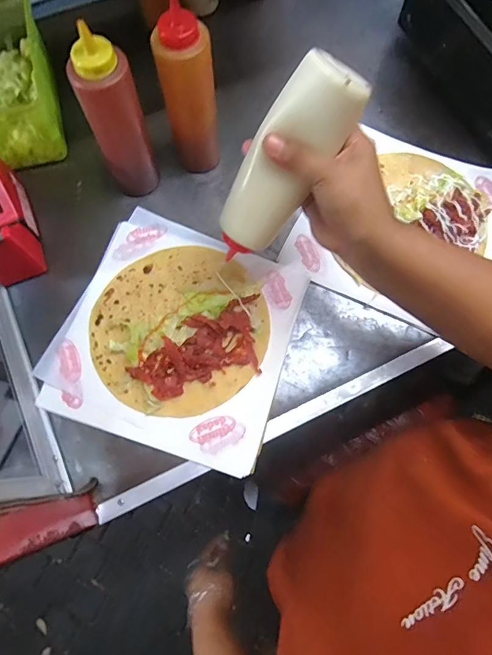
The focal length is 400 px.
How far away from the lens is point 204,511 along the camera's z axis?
1.416 metres

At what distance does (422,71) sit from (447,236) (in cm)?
28.8

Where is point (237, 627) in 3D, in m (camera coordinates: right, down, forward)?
(-0.026, 0.900, 1.210)

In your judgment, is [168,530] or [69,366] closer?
[69,366]

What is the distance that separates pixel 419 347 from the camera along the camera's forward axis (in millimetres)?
484

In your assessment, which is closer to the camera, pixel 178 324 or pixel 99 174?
pixel 178 324

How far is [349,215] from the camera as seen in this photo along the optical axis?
347 millimetres

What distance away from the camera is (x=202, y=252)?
20.38 inches

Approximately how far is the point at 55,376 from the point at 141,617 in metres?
1.267

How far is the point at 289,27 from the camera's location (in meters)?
0.656

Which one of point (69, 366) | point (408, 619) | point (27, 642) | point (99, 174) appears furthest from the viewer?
point (27, 642)

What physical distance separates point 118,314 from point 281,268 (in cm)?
21.1

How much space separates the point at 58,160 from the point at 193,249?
0.784 ft

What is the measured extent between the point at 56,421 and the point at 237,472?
0.214m

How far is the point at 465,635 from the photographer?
19.8 cm

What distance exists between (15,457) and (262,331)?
313mm

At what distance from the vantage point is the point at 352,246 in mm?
364

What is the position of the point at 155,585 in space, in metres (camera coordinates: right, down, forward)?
(-0.304, 0.870, 1.364)

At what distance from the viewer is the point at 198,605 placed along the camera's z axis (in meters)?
0.561

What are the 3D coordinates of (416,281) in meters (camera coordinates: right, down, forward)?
(0.151, -0.041, 0.358)

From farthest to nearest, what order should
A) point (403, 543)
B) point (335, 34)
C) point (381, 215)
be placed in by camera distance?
point (335, 34)
point (381, 215)
point (403, 543)

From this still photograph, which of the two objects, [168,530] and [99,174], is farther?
[168,530]

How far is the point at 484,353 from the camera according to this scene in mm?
375
